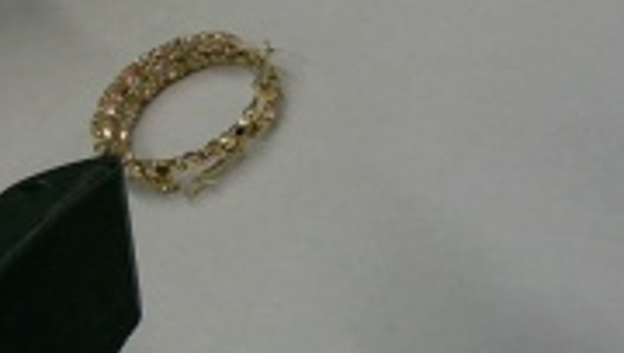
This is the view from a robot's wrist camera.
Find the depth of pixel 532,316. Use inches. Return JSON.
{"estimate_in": 5.1}

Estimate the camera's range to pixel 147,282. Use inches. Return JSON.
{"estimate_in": 6.4}

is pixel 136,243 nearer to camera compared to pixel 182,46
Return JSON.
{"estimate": true}

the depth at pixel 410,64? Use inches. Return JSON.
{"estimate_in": 6.9}

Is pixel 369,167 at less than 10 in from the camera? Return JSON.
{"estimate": true}

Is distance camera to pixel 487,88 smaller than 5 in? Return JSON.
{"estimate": false}

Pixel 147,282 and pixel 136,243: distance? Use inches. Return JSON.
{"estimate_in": 0.4}

